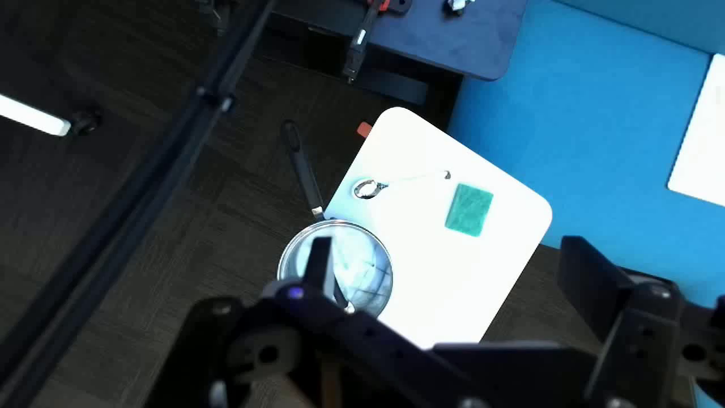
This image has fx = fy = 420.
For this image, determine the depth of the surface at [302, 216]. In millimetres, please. 1306 mm
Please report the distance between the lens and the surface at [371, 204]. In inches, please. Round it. 28 in
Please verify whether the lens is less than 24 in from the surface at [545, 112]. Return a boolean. false
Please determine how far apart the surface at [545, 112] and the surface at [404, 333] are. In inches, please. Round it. 22 in
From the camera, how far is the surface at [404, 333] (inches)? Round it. 29 in
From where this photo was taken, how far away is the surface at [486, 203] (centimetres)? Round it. 72 cm
